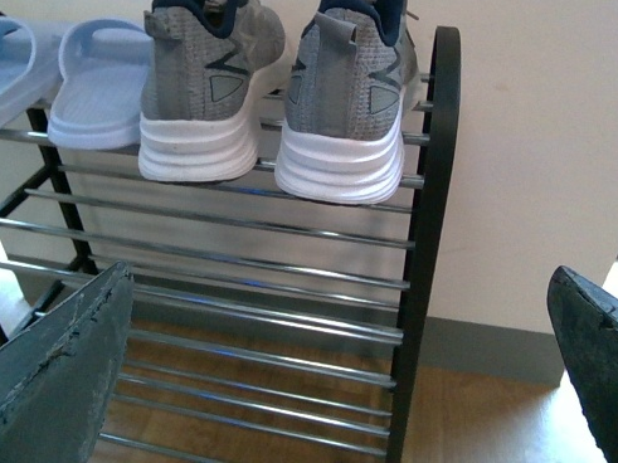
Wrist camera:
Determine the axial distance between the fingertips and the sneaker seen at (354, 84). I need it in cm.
20.5
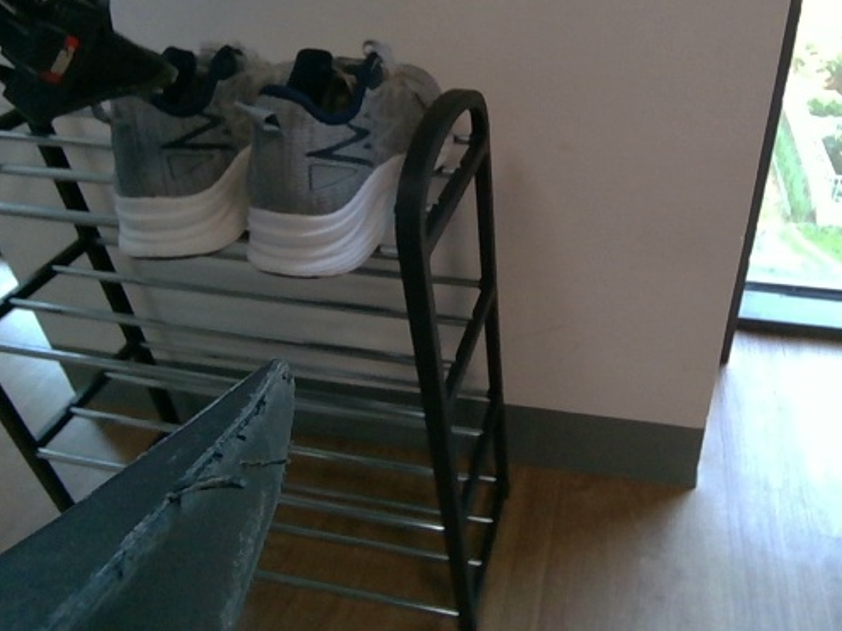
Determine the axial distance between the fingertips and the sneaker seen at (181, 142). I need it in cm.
31.3
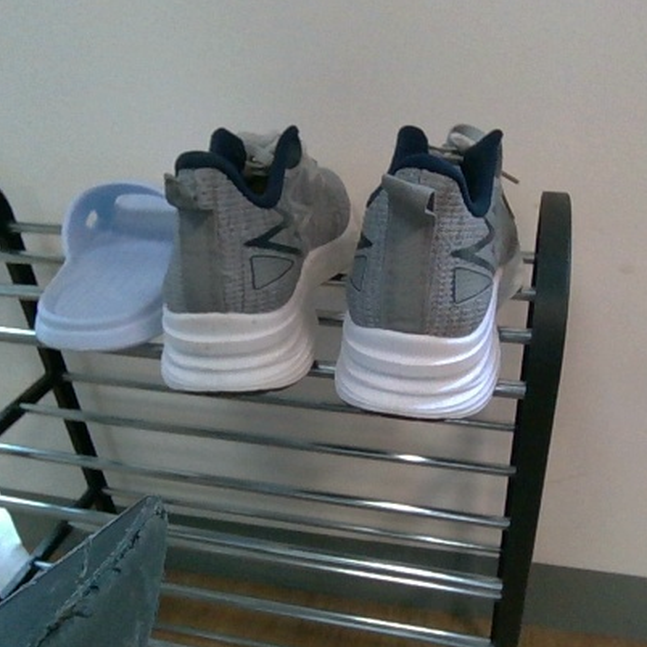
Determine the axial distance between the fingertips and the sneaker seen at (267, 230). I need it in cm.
24.4
